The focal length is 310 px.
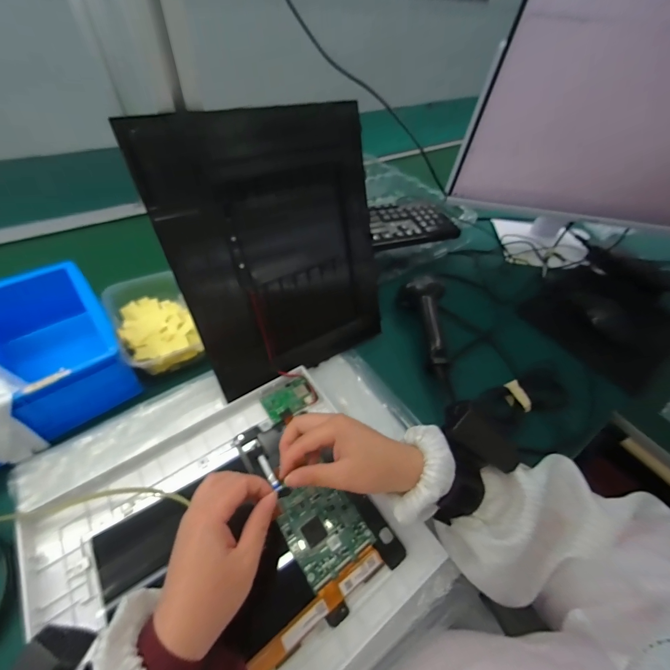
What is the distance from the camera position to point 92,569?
27.3cm

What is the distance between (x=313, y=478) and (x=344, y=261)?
26.0 cm

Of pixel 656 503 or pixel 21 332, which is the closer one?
pixel 656 503

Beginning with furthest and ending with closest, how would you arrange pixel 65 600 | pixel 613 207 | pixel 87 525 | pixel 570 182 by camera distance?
1. pixel 570 182
2. pixel 613 207
3. pixel 87 525
4. pixel 65 600

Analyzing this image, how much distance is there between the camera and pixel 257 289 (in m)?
0.346

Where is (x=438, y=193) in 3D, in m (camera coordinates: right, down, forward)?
(0.222, -0.302, 0.666)

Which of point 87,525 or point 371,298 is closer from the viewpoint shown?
point 87,525

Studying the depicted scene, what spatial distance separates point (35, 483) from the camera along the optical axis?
1.001 ft

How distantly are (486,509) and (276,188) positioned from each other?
36.5cm

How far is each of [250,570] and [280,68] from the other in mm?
713

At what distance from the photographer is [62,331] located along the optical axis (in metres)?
0.456

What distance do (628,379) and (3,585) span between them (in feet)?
2.564

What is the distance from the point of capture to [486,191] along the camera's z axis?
996 mm

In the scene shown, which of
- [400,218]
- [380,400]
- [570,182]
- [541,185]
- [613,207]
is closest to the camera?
[380,400]

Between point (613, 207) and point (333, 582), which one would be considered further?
point (613, 207)

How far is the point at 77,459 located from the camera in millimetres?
319

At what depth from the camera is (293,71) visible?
0.552 metres

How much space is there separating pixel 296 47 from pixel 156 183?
0.468 metres

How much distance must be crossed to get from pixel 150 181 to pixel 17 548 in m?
0.330

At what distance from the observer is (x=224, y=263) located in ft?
1.028

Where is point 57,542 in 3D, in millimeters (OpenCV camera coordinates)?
(-251, 188, 282)

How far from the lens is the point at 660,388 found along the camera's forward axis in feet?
1.553

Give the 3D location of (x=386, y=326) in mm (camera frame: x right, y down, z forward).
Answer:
(78, -13, 476)
